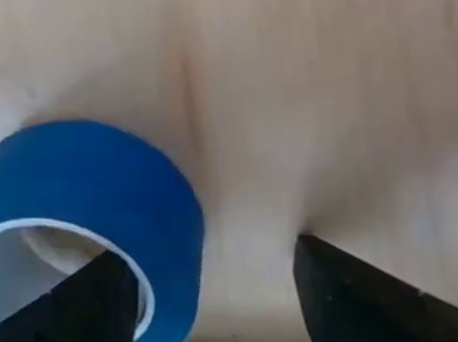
In the end effector's own frame, reaching the blue roll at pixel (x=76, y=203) takes a move of 3 centimeters to the left, 2 centimeters up and 2 centimeters back.
